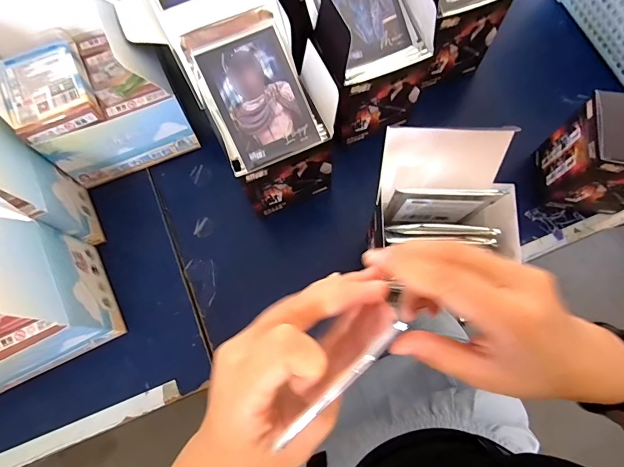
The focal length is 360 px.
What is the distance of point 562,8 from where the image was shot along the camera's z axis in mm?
487

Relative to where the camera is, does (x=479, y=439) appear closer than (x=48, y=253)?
No

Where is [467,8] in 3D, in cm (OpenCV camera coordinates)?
(15.3, -21.7, 36.6)

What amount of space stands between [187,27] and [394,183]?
0.694 feet

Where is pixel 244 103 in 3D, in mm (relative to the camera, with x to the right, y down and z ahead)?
(-55, -107, 318)

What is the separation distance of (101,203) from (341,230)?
27.5cm

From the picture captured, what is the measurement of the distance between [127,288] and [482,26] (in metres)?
0.470

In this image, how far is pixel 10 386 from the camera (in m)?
0.355

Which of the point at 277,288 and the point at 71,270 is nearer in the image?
the point at 71,270

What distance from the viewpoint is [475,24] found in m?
0.388

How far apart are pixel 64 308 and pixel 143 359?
96mm

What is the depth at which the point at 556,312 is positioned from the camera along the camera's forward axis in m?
0.159

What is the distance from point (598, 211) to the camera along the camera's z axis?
39.6 centimetres

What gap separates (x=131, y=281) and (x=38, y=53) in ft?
0.742

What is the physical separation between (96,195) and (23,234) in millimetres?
123

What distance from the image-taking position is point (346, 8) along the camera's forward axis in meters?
0.348

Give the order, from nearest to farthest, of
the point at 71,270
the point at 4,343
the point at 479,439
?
the point at 4,343, the point at 71,270, the point at 479,439

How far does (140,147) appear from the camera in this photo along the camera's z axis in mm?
404

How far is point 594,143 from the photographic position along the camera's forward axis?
319 mm

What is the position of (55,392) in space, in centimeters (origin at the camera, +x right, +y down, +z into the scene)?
(-25.6, 16.2, 36.8)

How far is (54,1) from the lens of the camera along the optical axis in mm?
372

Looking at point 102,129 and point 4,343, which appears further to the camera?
point 102,129

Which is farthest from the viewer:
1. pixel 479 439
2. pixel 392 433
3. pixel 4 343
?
pixel 392 433
